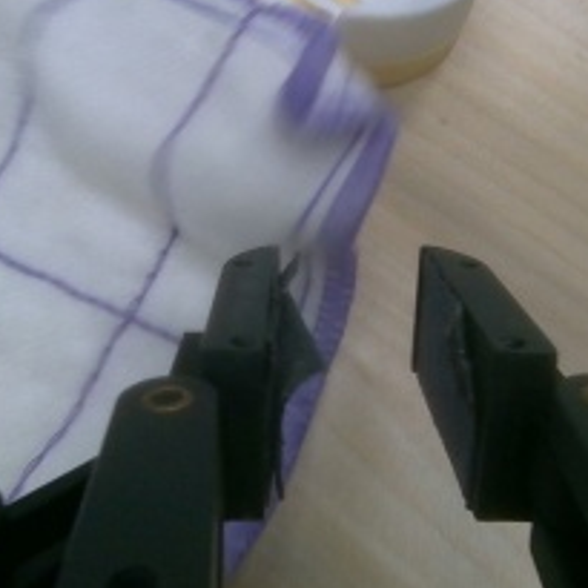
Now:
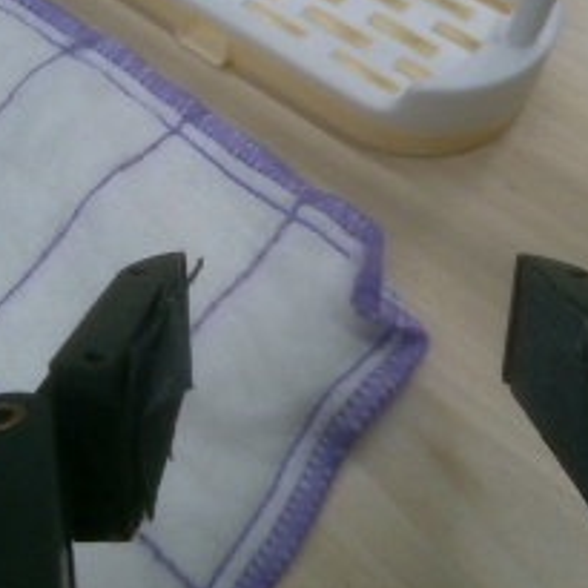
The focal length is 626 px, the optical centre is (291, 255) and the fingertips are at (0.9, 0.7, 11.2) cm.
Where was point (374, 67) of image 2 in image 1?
out of view
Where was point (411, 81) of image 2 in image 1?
[343, 9]
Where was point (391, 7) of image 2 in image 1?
out of view
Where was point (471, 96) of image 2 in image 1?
[404, 24]
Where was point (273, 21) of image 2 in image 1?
out of view
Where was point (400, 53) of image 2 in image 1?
out of view
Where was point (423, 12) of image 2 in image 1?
out of view
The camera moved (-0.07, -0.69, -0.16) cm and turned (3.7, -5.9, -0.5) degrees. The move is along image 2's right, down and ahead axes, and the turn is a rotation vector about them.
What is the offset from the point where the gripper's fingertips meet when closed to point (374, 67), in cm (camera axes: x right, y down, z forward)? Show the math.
Match in image 1: out of view, so can't triangulate
Estimated depth ~ 16.4 cm
Right of the camera = (x - centre x) * depth / focal length = (374 - 291) * 16.4 / 626 = 2.2 cm
Down from the camera = (y - centre y) * depth / focal length = (67 - 255) * 16.4 / 626 = -4.9 cm
Offset = (right, down, depth) - fingertips = (2.2, -4.9, 16.4) - (0.9, 0.7, 11.2) = (1.3, -5.6, 5.2) cm
Would closing now pinch that exact spot? no
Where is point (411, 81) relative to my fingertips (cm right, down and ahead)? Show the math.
Match in image 1: (343, 9)
Lens distortion: small
Without the rotation = (343, 9) rotated by (-3.7, 5.9, 0.5) degrees = (409, 52)
Shift in y = 52 - 81 = -29 px
Pixels from centre = 52 - 255 = -203 px
Depth = (focal length * move down - pixels from centre * move ahead) / shift = (626 * (-0.69) - (-203) * (-0.16)) / (-29) = (-431.94 - 32.48) / (-29) = -464.42 / (-29) = 16.0 cm
Right of the camera = (x - centre x) * depth / focal length = (411 - 291) * 16.0 / 626 = 3.1 cm
Down from the camera = (y - centre y) * depth / focal length = (81 - 255) * 16.0 / 626 = -4.4 cm
Offset = (right, down, depth) - fingertips = (3.1, -4.4, 16.0) - (0.9, 0.7, 11.2) = (2.2, -5.1, 4.8) cm
Would closing now pinch that exact spot? no
